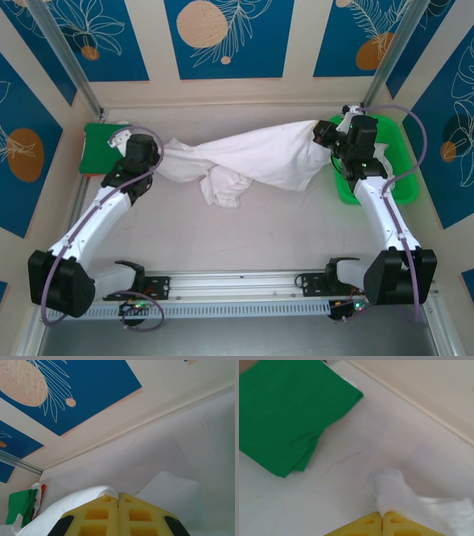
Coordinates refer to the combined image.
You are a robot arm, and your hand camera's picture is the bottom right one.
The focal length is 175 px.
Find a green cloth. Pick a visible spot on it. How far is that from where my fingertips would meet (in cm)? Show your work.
Where the fingertips would meet: at (382, 521), depth ≈ 9.4 cm
Green cloth: at (282, 408), depth ≈ 26.8 cm
Forward = object depth − fingertip depth = 26.8 − 9.4 = 17.4 cm
Right of the fingertips ≈ -15.3 cm
Down from the fingertips ≈ -11.0 cm
Straight-line distance = √(forward² + right² + down²) = √(17.4² + (-15.3)² + (-11.0)²) = 25.6 cm
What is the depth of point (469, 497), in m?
0.394
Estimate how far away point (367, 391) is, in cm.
45.6
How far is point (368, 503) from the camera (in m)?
0.313
